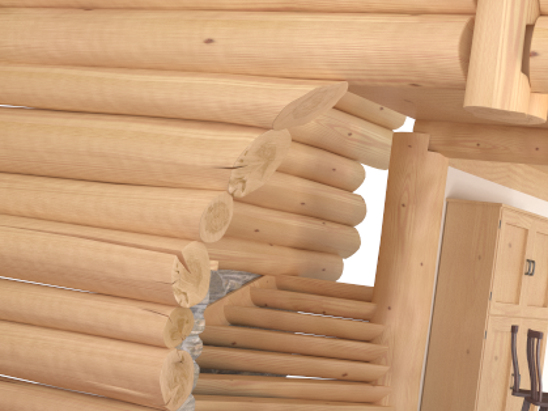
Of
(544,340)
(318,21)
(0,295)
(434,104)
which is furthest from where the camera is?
(544,340)

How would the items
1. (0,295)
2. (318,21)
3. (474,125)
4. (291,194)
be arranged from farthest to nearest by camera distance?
(291,194)
(474,125)
(0,295)
(318,21)

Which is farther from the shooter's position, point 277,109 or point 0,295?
point 0,295

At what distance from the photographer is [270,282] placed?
1120 centimetres

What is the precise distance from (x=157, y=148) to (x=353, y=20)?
169 centimetres

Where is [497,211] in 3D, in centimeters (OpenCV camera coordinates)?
(216, 5, 1106)

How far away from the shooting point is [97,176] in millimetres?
8501

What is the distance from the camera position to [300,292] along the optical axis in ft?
36.8

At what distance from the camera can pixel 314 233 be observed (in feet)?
38.0

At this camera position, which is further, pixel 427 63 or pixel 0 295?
pixel 0 295

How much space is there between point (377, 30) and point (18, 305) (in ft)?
10.9

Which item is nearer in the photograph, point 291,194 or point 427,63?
point 427,63

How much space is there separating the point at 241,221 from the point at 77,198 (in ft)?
7.61

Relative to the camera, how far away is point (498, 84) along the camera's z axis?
262 inches

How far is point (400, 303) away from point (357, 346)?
0.57m

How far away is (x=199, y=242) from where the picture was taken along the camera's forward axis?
8011mm

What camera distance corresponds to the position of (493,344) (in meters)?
11.3

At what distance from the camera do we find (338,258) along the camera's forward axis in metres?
12.1

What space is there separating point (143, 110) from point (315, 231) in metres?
3.71

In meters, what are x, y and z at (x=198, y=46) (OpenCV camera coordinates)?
(-0.50, -1.06, 7.94)

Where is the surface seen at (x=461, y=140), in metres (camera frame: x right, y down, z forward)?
(1.69, -0.59, 10.45)

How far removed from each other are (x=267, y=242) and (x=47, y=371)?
3234 mm

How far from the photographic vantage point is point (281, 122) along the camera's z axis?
25.2ft
